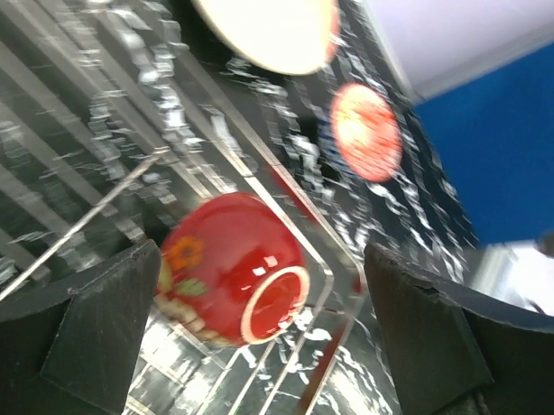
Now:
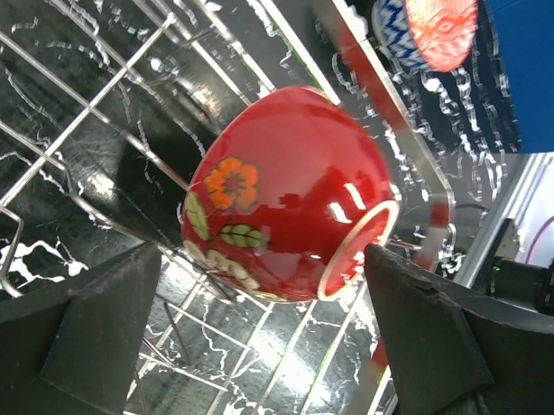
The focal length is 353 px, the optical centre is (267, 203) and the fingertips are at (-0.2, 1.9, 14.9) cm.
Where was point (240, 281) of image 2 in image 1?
[189, 323]
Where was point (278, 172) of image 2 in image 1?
[214, 245]
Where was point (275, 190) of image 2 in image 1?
[212, 256]
